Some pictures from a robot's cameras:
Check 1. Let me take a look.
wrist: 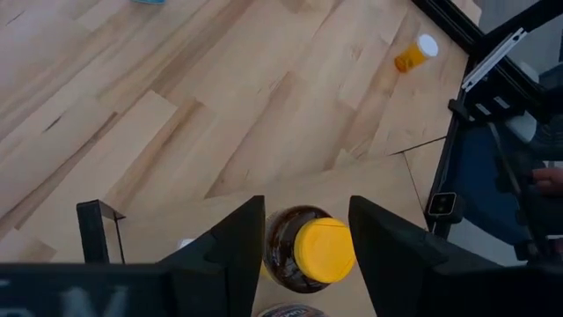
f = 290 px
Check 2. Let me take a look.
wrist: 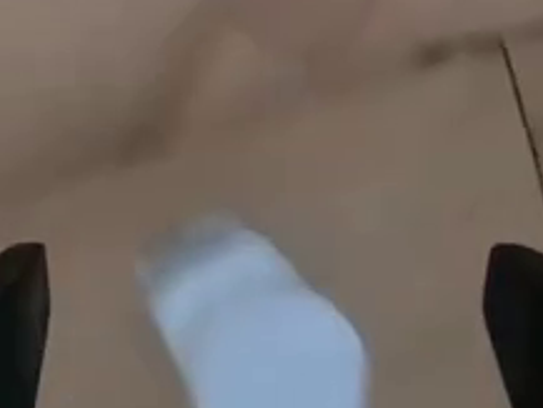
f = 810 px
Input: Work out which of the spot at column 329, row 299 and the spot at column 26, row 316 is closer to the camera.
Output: The spot at column 26, row 316
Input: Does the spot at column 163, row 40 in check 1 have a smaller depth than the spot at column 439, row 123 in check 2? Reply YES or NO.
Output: NO
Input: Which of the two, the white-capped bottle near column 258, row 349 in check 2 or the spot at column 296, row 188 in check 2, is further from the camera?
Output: The spot at column 296, row 188 in check 2
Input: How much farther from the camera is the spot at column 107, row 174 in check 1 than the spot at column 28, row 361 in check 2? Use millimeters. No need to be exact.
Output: 225 millimeters
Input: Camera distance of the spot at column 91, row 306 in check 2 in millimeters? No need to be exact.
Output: 253 millimeters
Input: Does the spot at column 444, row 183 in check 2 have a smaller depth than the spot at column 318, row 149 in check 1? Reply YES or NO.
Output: YES
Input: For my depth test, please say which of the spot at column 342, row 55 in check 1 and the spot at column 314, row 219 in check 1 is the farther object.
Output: The spot at column 342, row 55 in check 1
